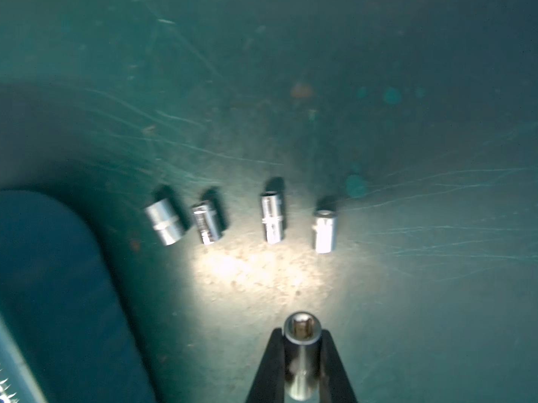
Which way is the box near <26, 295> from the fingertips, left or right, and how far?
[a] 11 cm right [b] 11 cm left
b
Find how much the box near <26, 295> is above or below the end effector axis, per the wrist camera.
1 cm up
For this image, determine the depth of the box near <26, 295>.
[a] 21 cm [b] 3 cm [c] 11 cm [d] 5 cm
c
